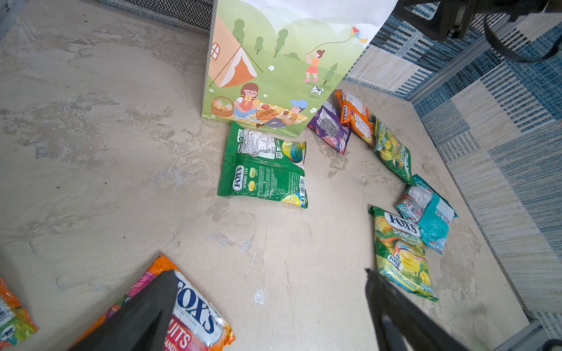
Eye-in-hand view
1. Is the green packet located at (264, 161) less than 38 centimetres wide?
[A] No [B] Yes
B
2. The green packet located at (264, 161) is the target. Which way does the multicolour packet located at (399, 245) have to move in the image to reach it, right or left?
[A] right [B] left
B
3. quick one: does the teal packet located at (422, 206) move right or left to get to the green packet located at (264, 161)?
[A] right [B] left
B
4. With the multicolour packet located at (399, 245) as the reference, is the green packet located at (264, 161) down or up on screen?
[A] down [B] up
B
